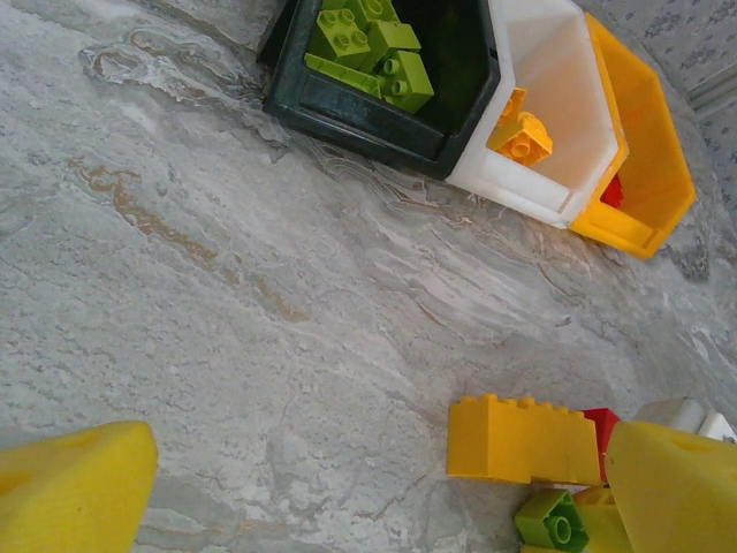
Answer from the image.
Q: Compare the depth of the spot at 650,47 and the spot at 180,100; which is closer to the camera?
A: the spot at 180,100
Q: Guess how far the long yellow-orange lego at 521,439 is from the lens. In inches, please.
A: 10 inches
Q: Looking at this photo, what's the depth of the spot at 443,307, in inches?
A: 11 inches
Q: Judging from the image, how far is the spot at 650,47 from the long yellow-orange lego at 521,439, in inches?
A: 30 inches
Q: How far apart are the spot at 443,307 and the spot at 248,93 in real space, point to point, in inches?
A: 7 inches
Q: How far is the spot at 352,413 from where the picture was taken, in inches?
A: 9 inches
Q: What's the depth to the spot at 248,93, in inches?
A: 10 inches
